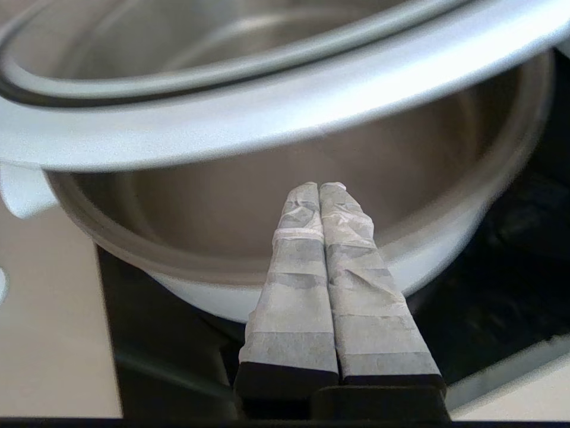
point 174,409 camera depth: 10.0 in
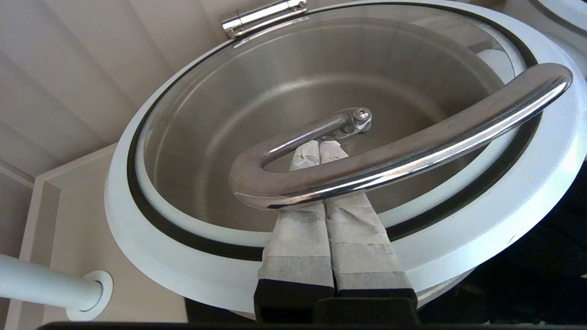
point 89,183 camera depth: 18.0 in
